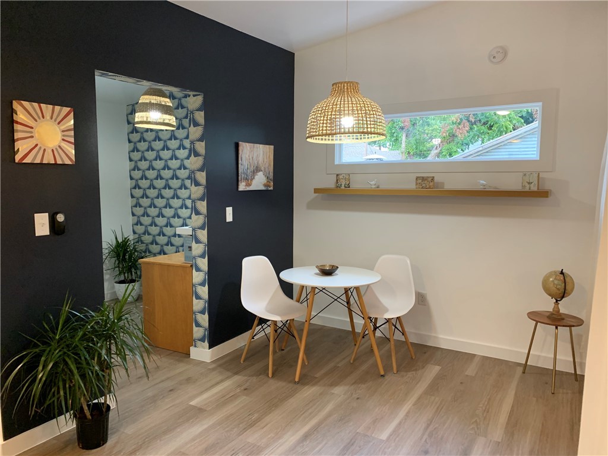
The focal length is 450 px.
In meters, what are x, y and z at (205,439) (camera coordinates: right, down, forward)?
(-0.55, 1.17, 2.48)

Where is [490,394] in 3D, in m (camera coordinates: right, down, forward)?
(1.25, 1.12, 3.00)

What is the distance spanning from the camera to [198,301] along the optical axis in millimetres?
3566

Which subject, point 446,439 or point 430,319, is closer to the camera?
point 446,439

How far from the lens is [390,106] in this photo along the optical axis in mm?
3924

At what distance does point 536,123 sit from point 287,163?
2164mm

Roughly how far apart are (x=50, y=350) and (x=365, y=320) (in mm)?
2020

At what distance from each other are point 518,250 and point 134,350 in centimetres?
283

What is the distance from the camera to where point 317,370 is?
11.1ft

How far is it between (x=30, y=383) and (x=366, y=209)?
285cm

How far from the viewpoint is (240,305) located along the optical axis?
153 inches

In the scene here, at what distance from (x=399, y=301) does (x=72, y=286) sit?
237 centimetres

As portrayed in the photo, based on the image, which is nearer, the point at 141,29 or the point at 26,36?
the point at 26,36

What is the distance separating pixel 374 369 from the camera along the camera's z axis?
3398 mm

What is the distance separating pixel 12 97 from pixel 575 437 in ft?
11.4

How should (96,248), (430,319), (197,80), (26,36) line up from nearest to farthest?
(26,36)
(96,248)
(197,80)
(430,319)

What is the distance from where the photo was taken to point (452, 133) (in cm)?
372

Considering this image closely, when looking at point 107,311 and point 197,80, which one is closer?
point 107,311

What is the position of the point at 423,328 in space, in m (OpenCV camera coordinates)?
(1.05, 0.88, 3.92)

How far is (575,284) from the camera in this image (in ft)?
10.7

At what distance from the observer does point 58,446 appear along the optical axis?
2404 mm

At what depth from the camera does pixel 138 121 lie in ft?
10.6

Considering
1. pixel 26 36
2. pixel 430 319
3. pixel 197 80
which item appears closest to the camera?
pixel 26 36
